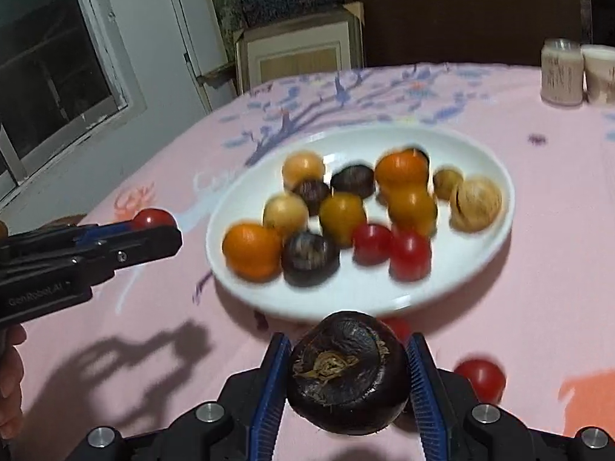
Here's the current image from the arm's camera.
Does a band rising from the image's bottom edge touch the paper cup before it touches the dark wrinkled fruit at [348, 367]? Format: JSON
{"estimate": "no"}
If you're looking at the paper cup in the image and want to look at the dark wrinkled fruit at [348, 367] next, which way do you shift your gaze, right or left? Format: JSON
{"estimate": "left"}
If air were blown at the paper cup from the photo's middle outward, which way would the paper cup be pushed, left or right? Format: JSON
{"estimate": "right"}
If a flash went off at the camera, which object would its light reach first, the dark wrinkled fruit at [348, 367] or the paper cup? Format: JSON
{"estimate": "the dark wrinkled fruit"}
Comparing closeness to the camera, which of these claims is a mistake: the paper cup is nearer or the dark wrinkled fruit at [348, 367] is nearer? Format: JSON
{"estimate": "the paper cup is nearer"}
